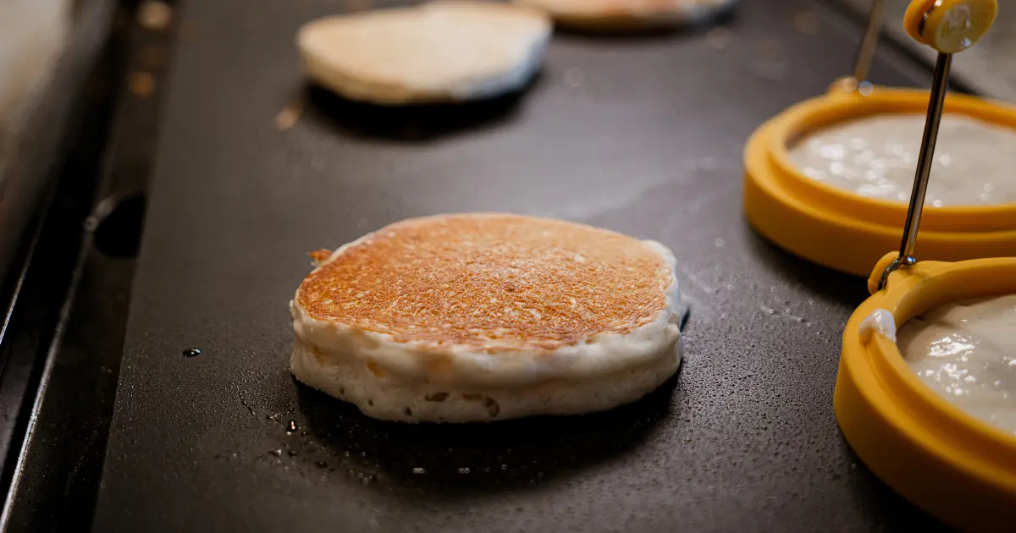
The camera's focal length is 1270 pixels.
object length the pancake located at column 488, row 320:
9.8 centimeters
